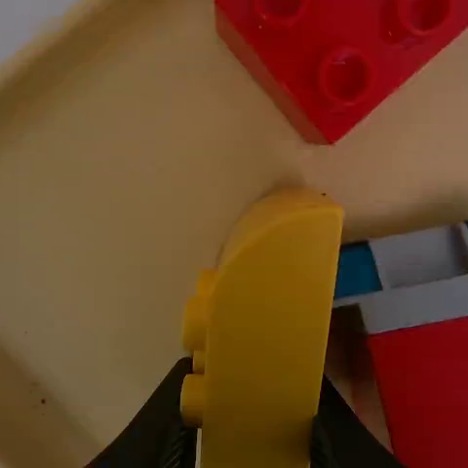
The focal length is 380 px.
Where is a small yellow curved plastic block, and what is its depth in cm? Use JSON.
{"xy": [258, 329], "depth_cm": 6.5}
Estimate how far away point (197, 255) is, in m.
0.092
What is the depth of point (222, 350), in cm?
6.5
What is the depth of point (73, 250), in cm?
9.1
